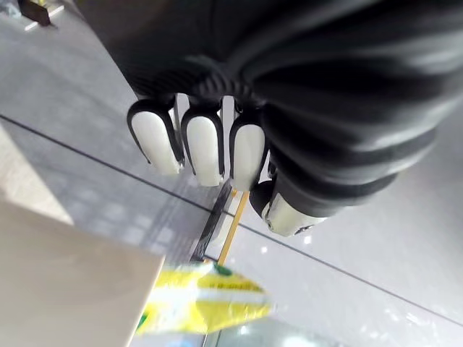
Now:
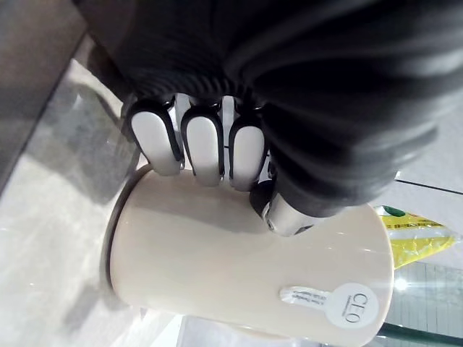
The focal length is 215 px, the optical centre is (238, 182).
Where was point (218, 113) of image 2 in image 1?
on the gripper
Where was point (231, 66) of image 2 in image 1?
on the gripper
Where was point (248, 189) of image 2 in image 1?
on the gripper
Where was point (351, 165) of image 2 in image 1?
on the gripper
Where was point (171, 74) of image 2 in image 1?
on the gripper
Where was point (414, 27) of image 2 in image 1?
on the gripper
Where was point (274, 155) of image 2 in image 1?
on the gripper
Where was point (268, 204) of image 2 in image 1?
on the gripper
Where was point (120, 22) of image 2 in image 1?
on the gripper
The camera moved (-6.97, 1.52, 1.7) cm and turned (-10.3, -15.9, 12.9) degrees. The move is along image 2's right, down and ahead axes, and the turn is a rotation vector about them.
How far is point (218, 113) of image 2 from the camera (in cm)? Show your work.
In image 1: it moves with the camera, so can't triangulate
Estimated depth ≈ 9.0 cm
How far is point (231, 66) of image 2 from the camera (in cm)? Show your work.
In image 1: it moves with the camera, so can't triangulate
Estimated depth ≈ 5.7 cm
